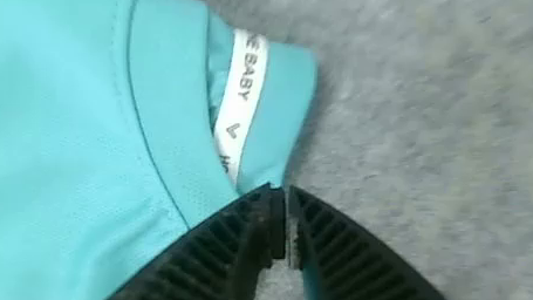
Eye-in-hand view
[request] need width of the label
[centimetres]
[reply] 1.1 cm.
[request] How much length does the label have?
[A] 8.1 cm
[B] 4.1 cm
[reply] B
